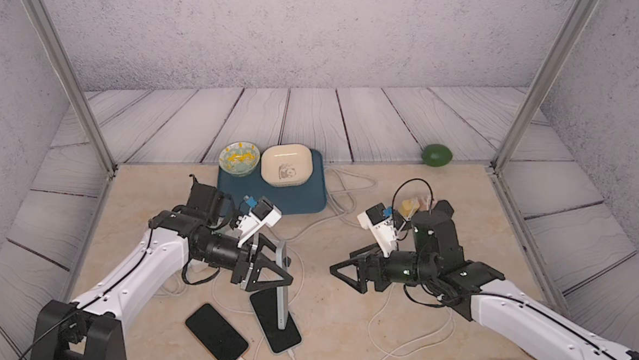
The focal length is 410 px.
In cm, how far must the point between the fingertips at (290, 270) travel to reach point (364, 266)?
13.1
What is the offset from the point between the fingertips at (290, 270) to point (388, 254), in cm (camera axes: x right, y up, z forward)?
17.3, 3.0, -0.9
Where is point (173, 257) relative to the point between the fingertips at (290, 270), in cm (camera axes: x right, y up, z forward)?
-17.0, 4.8, -15.3
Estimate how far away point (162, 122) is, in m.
1.16
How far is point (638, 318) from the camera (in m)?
0.80
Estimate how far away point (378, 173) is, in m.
1.22
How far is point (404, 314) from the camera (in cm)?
92.4
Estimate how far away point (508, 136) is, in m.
1.18
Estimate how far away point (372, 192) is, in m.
1.18
